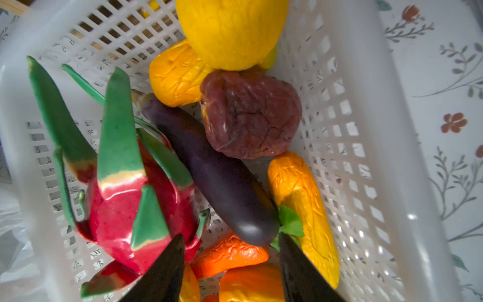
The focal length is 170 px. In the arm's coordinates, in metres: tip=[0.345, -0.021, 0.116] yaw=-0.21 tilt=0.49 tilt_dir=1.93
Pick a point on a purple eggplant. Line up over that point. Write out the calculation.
Purple eggplant: at (230, 188)
Where the gripper would land: (245, 212)
Error right in the image ~ -0.013 m
Error up in the image ~ 0.017 m
Image right, in the arm's axes = (cos(yaw), sin(yaw)) = (cos(-0.21), sin(-0.21)) = (0.978, -0.208)
Image up, in the arm's axes = (-sin(yaw), cos(yaw)) = (0.208, 0.978)
Move = error right * image right + error up * image up = -0.013 * (0.978, -0.208) + 0.017 * (0.208, 0.978) = (-0.009, 0.019) m
Target = tip + move = (0.345, -0.021) + (-0.009, 0.019) = (0.336, -0.002) m
Length of the move = sqrt((-0.009)**2 + 0.019**2) = 0.021 m
Lined up to begin with (within 0.02 m)? 0.021 >= 0.02, so no
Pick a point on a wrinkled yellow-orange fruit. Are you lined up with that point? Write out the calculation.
Wrinkled yellow-orange fruit: at (294, 190)
Where the gripper would land: (245, 212)
Error right in the image ~ 0.037 m
Error up in the image ~ 0.015 m
Image right, in the arm's axes = (cos(yaw), sin(yaw)) = (cos(-0.21), sin(-0.21)) = (0.978, -0.208)
Image up, in the arm's axes = (-sin(yaw), cos(yaw)) = (0.208, 0.978)
Move = error right * image right + error up * image up = 0.037 * (0.978, -0.208) + 0.015 * (0.208, 0.978) = (0.039, 0.007) m
Target = tip + move = (0.345, -0.021) + (0.039, 0.007) = (0.384, -0.014) m
Length of the move = sqrt(0.039**2 + 0.007**2) = 0.040 m
Lined up (within 0.02 m)? 0.040 >= 0.02, so no
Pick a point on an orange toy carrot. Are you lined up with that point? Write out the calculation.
Orange toy carrot: at (230, 254)
Where the gripper would land: (245, 212)
Error right in the image ~ -0.021 m
Error up in the image ~ -0.052 m
Image right, in the arm's axes = (cos(yaw), sin(yaw)) = (cos(-0.21), sin(-0.21)) = (0.978, -0.208)
Image up, in the arm's axes = (-sin(yaw), cos(yaw)) = (0.208, 0.978)
Move = error right * image right + error up * image up = -0.021 * (0.978, -0.208) + (-0.052) * (0.208, 0.978) = (-0.031, -0.046) m
Target = tip + move = (0.345, -0.021) + (-0.031, -0.046) = (0.314, -0.067) m
Length of the move = sqrt((-0.031)**2 + (-0.046)**2) = 0.055 m
Lined up (within 0.02 m)? 0.055 >= 0.02, so no
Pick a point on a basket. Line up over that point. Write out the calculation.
Basket: at (354, 142)
Where the gripper would land: (245, 212)
Error right in the image ~ 0.062 m
Error up in the image ~ 0.053 m
Image right, in the arm's axes = (cos(yaw), sin(yaw)) = (cos(-0.21), sin(-0.21)) = (0.978, -0.208)
Image up, in the arm's axes = (-sin(yaw), cos(yaw)) = (0.208, 0.978)
Move = error right * image right + error up * image up = 0.062 * (0.978, -0.208) + 0.053 * (0.208, 0.978) = (0.072, 0.039) m
Target = tip + move = (0.345, -0.021) + (0.072, 0.039) = (0.417, 0.018) m
Length of the move = sqrt(0.072**2 + 0.039**2) = 0.082 m
Lined up to begin with (within 0.02 m)? 0.082 >= 0.02, so no
